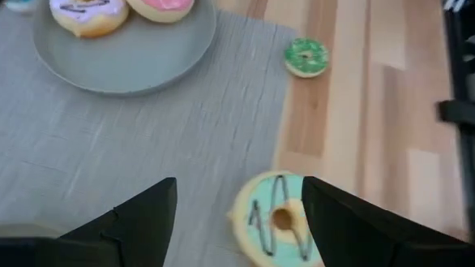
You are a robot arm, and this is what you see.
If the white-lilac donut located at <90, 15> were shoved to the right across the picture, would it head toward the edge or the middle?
the middle
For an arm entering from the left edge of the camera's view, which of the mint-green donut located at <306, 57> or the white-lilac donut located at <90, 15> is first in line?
the white-lilac donut
